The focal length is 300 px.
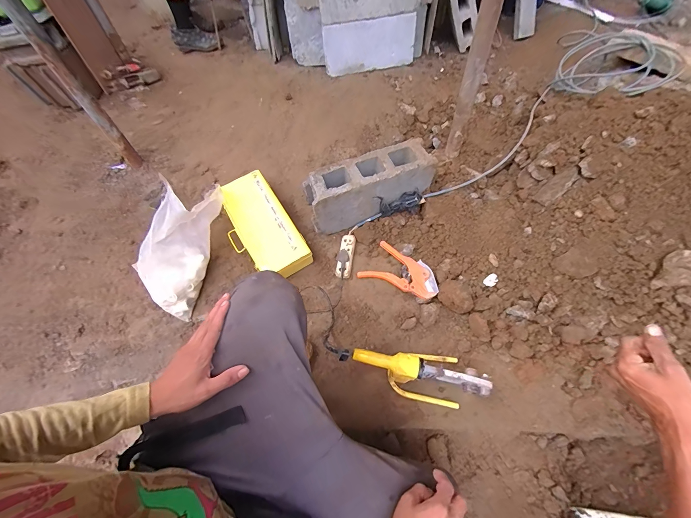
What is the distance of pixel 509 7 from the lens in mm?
1517

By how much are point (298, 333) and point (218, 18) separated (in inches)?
78.37

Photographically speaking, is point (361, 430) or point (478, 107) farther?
point (478, 107)

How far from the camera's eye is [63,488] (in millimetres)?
228

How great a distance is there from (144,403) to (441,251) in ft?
2.521

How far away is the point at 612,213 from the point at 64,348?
5.090 feet

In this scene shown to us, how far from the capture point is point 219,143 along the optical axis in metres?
1.170

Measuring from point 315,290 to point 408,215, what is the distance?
15.49 inches

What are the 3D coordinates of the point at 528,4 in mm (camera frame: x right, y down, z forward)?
(868, -1212, 1404)

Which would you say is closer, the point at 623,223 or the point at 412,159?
the point at 623,223

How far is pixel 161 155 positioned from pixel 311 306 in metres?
0.893

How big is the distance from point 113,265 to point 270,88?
38.22 inches

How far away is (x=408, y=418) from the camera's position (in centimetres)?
72.2

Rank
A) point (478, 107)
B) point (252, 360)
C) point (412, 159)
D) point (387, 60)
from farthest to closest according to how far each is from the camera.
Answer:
1. point (387, 60)
2. point (478, 107)
3. point (412, 159)
4. point (252, 360)

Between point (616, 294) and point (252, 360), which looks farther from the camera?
point (616, 294)

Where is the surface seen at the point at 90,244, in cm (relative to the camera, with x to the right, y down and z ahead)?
(-91.4, -5.0, 105.7)

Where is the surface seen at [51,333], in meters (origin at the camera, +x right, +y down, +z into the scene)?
(-0.907, 0.229, 0.912)

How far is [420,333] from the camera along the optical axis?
32.57 inches

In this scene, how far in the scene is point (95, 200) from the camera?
1.146 meters

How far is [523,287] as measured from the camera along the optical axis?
792 mm

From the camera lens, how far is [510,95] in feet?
3.869

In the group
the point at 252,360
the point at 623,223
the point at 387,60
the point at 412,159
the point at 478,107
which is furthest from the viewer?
the point at 387,60

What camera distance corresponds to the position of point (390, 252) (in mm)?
889
